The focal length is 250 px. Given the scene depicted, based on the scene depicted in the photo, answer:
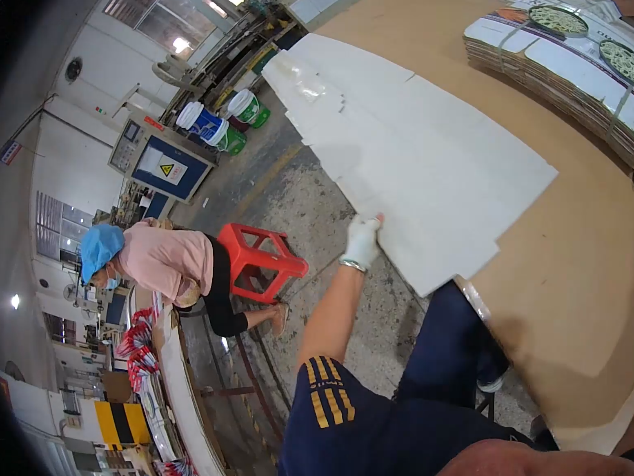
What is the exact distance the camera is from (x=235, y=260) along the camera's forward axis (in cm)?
129.0

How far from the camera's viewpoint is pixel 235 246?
1323mm

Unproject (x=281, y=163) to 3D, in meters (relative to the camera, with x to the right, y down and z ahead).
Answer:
(-0.318, -0.631, 2.080)

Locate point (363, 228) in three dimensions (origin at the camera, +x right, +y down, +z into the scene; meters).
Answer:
(0.091, -0.018, 0.487)

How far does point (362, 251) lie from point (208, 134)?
273.5cm

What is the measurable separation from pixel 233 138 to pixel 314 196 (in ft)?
5.15

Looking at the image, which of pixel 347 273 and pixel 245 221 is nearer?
pixel 347 273

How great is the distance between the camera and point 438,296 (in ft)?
1.39

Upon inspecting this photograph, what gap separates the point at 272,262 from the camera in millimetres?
1447

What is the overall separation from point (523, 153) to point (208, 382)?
2.76 m

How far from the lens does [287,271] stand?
1538mm

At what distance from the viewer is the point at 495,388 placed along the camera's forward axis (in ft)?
1.68

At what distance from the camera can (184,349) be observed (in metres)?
1.00

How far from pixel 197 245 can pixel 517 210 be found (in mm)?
1246

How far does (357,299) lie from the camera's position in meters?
0.44

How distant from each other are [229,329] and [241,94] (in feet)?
8.02

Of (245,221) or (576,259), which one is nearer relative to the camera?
(576,259)

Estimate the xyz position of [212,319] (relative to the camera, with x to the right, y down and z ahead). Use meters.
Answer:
(-0.617, 0.460, 1.313)

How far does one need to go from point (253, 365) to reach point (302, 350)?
1.56 meters

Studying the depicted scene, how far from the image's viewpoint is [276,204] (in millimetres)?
1993
